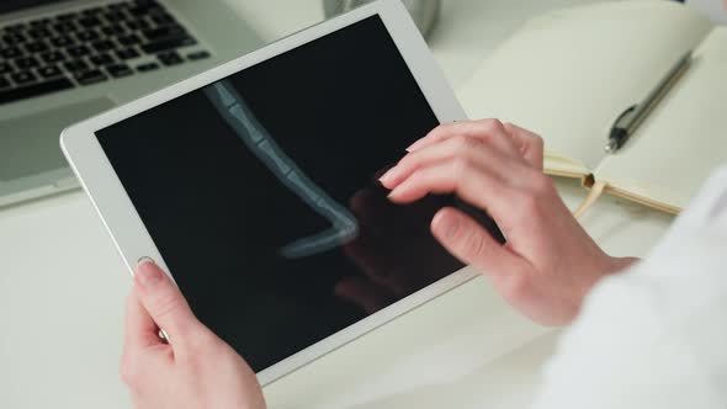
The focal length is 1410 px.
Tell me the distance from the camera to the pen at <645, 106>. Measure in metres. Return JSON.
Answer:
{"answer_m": 1.25}
